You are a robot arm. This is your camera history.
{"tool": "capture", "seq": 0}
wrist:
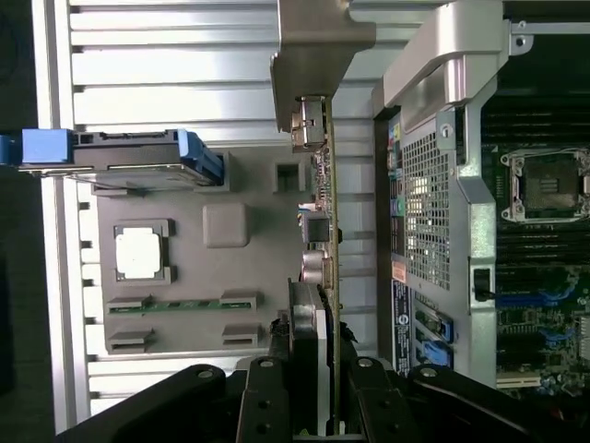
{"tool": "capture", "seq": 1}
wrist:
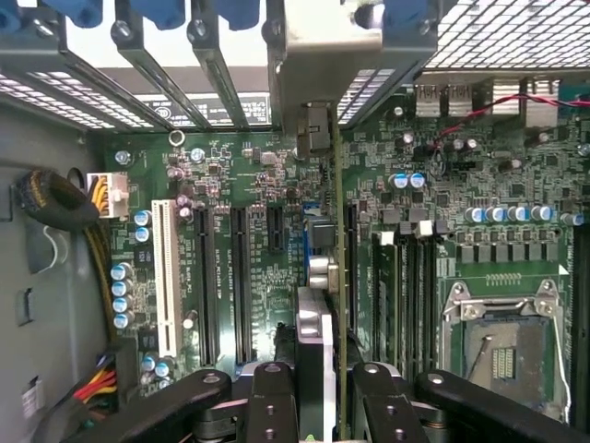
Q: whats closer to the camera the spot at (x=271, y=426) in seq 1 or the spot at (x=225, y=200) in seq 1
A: the spot at (x=271, y=426) in seq 1
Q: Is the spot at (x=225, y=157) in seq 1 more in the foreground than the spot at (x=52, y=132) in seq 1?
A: no
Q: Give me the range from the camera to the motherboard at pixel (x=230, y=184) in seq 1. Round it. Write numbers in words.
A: twenty-one centimetres
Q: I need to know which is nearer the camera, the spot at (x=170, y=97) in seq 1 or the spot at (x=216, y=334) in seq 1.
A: the spot at (x=170, y=97) in seq 1
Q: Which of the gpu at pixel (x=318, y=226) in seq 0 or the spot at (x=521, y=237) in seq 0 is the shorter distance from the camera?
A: the gpu at pixel (x=318, y=226) in seq 0
